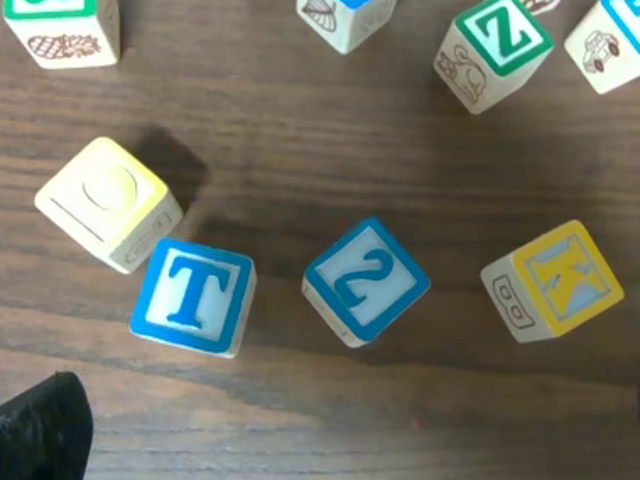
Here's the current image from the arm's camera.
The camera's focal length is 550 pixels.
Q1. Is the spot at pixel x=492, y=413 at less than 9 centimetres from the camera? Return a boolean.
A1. false

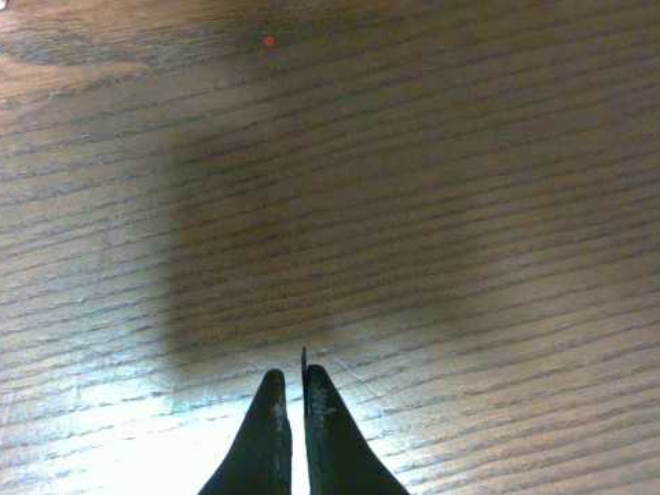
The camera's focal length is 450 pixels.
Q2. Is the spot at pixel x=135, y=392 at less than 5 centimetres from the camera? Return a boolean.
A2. false

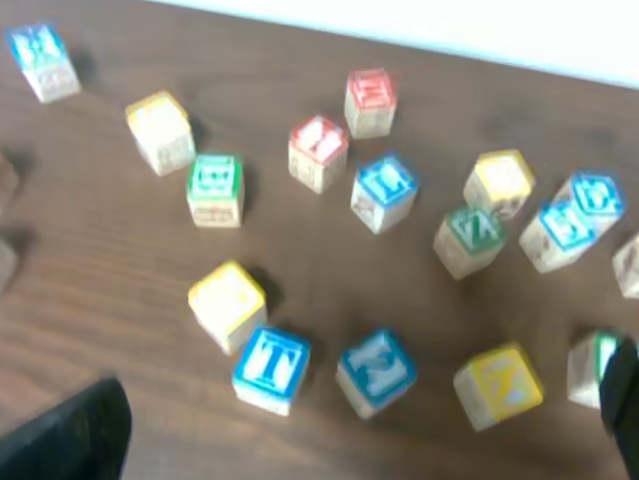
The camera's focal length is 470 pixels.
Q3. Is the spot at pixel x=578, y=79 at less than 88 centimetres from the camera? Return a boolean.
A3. true

